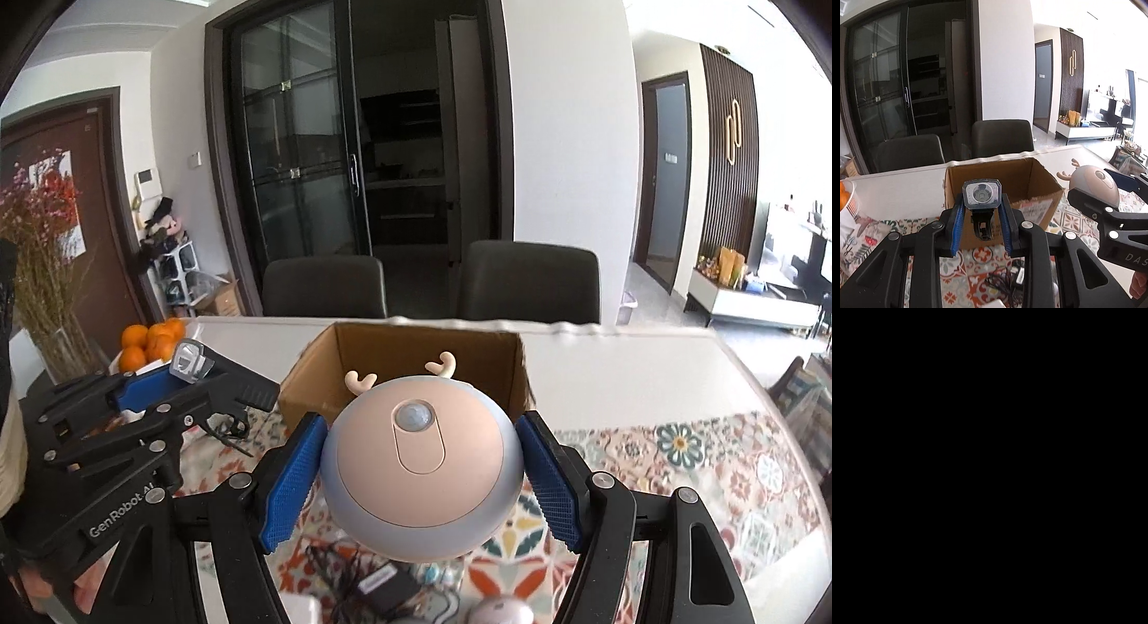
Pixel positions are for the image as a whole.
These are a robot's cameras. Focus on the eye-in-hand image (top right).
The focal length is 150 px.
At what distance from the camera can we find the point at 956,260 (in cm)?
26.5

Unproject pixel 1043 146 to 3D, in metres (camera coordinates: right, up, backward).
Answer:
(0.886, 0.135, -2.522)

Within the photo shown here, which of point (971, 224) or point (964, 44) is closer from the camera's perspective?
point (971, 224)

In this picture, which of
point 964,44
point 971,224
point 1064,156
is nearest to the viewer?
point 971,224

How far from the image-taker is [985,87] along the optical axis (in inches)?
51.38

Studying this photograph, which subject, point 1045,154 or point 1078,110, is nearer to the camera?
point 1045,154

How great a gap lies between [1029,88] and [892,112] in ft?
4.860

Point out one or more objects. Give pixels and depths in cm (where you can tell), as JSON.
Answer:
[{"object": "patterned runner", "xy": [981, 260], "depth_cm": 27.0}, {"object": "open cardboard box", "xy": [1003, 189]}, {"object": "adapter", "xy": [1007, 280], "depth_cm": 22.6}, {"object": "antlered night lamp", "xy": [1094, 185], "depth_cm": 11.4}, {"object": "table", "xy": [899, 189], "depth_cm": 46.5}, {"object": "small grey bike light", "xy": [982, 196], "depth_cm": 10.2}]

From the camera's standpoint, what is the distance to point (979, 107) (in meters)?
1.384

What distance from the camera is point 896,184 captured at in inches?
19.32

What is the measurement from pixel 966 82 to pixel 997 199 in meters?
1.572

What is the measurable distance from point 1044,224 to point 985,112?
4.199 ft

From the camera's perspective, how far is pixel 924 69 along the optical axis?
2539 mm

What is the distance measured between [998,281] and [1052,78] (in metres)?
3.189

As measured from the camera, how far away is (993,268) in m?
0.254

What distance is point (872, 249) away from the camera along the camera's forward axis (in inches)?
8.21

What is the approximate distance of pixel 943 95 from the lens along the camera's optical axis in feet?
9.655

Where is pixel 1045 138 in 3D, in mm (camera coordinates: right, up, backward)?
(1071, 338, -2901)
